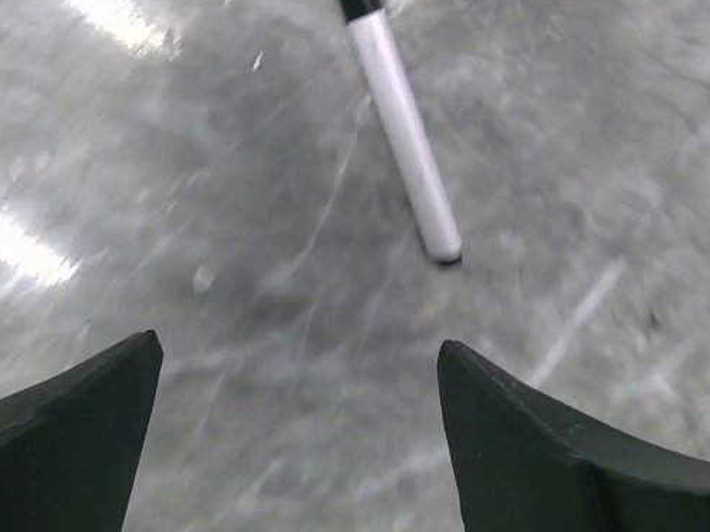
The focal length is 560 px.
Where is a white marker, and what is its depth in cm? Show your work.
Pixel: (366, 15)
Opposite edges: (374, 103), (411, 91)
Span in the image = √((411 - 374)² + (103 - 91)²) = 39 px
Real span ≈ 1.3 cm
Distance = focal length × real span / span in the image = 560 × 1.3 / 39 = 18.7 cm
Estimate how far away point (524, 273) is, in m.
0.226
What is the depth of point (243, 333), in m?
0.209
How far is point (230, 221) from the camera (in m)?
0.194
